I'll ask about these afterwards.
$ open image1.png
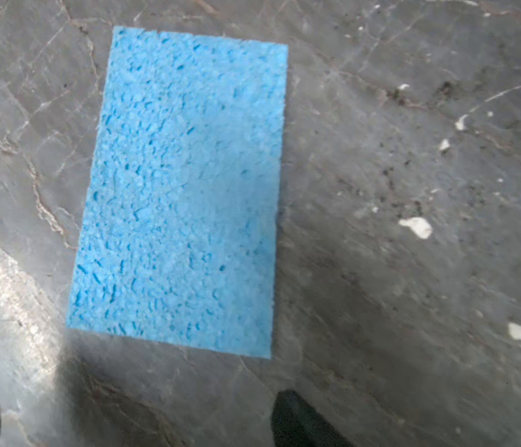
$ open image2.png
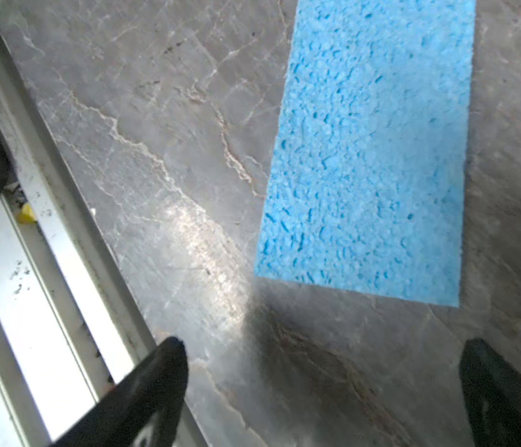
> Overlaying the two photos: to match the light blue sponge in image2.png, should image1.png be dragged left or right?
right
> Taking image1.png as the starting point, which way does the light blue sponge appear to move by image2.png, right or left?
right
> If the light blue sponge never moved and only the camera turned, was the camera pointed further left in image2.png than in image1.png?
yes
